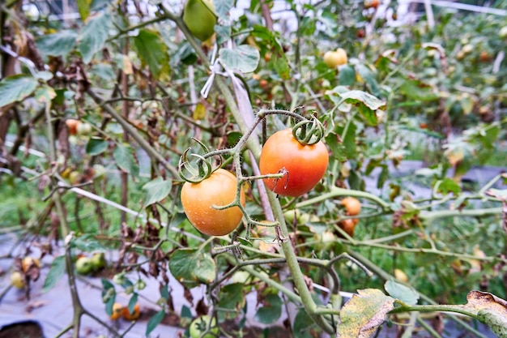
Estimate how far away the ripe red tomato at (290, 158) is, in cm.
34.8
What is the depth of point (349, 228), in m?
0.85
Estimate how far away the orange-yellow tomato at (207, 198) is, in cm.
34.9
